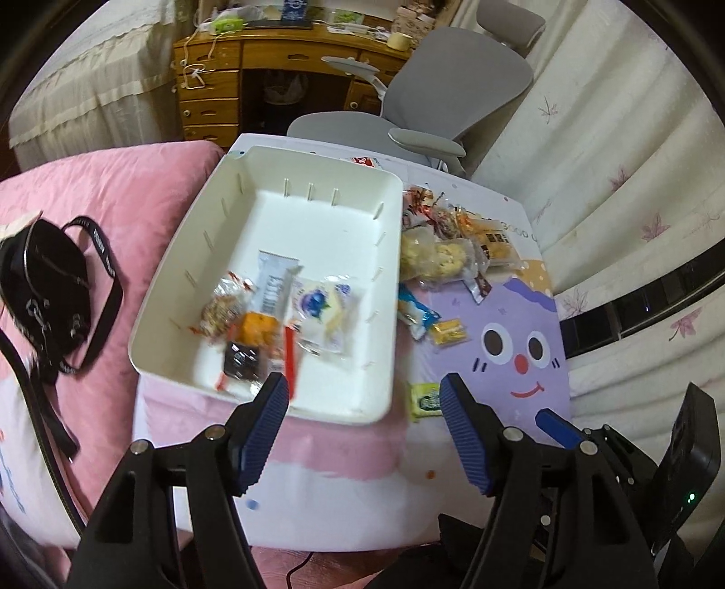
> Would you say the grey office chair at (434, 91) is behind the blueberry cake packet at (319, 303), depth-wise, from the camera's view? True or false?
true
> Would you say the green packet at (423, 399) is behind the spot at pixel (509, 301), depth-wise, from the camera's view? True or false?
false
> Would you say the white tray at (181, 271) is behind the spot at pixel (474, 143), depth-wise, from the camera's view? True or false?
false
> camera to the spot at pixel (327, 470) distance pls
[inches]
10.5 inches
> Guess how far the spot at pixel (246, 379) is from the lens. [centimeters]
27.0 centimeters
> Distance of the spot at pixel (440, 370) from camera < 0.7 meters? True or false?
true
